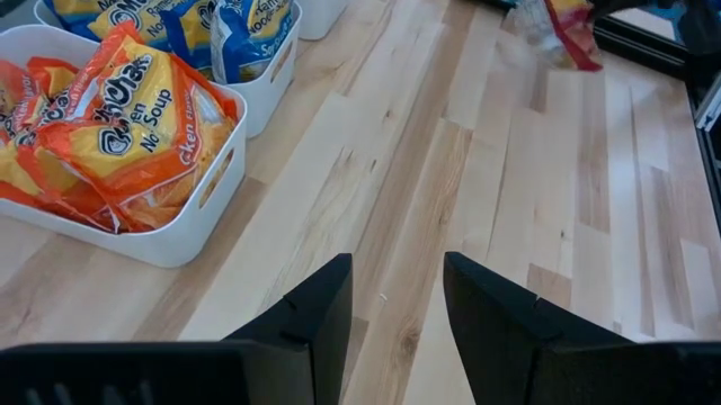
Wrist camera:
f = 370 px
Quick one: the surface at <401, 24> nearer the lens than the surface at <388, 344>? Answer yes or no.
=> no
Is the surface at <659, 88> set back farther from the camera than the surface at <251, 371>? Answer yes or no.
=> yes
Guess how far the surface at <259, 90> is from the lens.
=> about 32.7 centimetres
Which one is more distant from the lens: the surface at <87, 251> or the surface at <598, 298>?
=> the surface at <598, 298>
